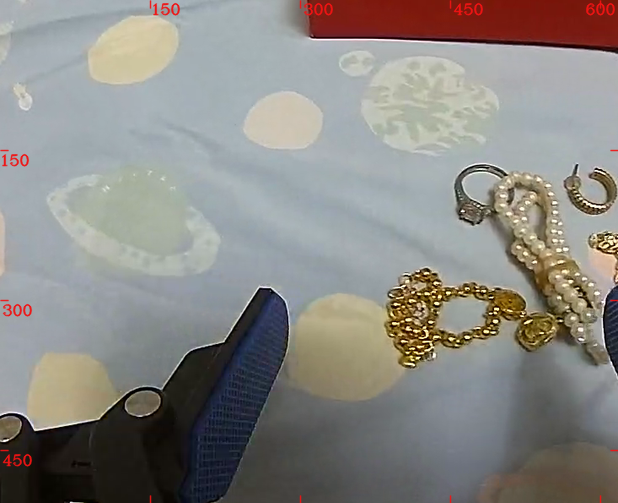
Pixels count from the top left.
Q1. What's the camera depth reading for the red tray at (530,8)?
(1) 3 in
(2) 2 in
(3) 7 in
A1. (3)

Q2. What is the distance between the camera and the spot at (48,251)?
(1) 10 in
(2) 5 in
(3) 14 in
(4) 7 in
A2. (4)

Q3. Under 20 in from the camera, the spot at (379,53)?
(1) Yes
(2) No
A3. (1)

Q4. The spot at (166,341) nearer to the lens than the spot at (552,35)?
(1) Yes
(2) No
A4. (1)

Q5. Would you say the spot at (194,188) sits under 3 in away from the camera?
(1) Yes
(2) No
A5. (2)

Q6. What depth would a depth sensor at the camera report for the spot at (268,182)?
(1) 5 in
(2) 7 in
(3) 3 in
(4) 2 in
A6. (2)

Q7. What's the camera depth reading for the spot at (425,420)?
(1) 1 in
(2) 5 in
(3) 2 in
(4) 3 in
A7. (2)

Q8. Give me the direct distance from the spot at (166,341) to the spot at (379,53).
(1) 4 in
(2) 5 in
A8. (2)

